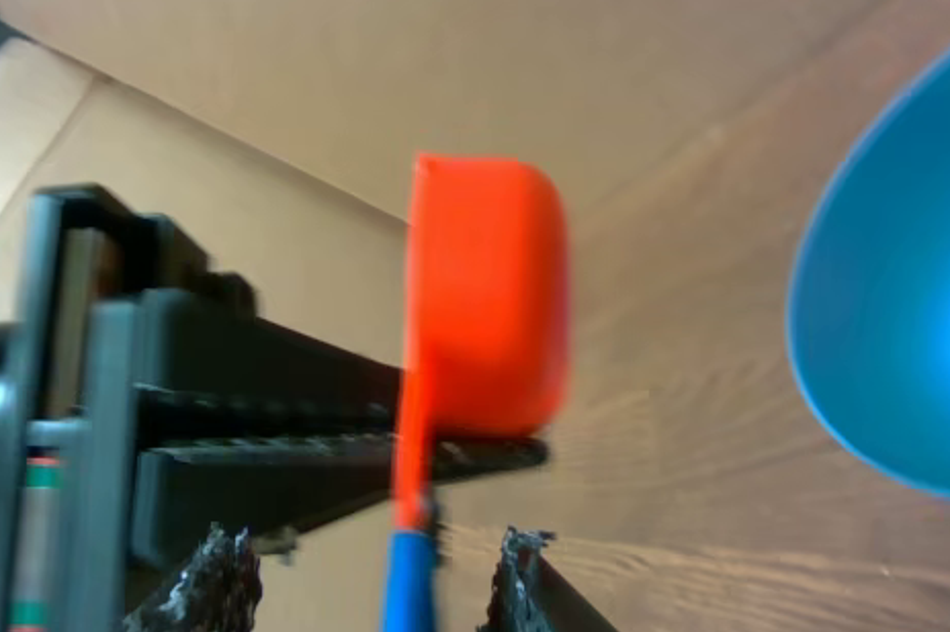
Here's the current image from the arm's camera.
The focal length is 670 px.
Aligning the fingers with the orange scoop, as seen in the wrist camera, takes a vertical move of 3.2 centimetres up.
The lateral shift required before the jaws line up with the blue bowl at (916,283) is 20.9 centimetres to the right.
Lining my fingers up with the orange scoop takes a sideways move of 1.9 centimetres to the right.
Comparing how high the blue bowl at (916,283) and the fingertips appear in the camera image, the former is higher.
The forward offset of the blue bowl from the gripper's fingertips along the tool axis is 17.3 centimetres.
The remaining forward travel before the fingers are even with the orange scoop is 3.8 centimetres.
